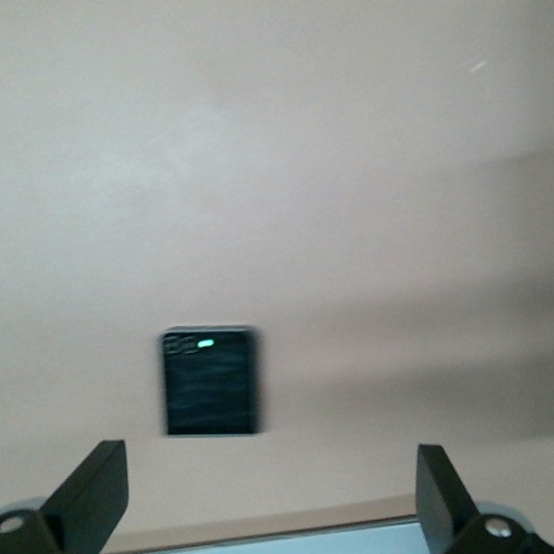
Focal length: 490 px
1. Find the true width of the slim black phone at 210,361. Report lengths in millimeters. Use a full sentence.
The true width of the slim black phone at 210,361 is 72 mm.
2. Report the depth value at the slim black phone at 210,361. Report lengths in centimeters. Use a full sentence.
The range from the camera to the slim black phone at 210,361 is 38.2 cm.
